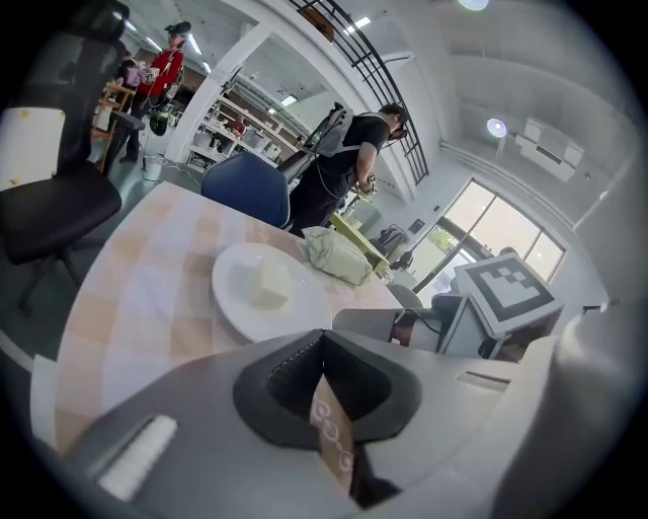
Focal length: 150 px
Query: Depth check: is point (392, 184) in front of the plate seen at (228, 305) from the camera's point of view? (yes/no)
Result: No
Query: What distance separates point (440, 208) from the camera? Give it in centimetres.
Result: Roughly 366.2 cm
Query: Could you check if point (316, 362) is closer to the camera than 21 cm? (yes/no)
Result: Yes
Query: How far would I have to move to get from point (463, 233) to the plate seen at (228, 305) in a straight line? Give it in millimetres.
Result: Roughly 5038 mm
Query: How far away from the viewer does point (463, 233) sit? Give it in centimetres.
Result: Roughly 329.4 cm
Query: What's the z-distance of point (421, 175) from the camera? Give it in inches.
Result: Roughly 155.3 in
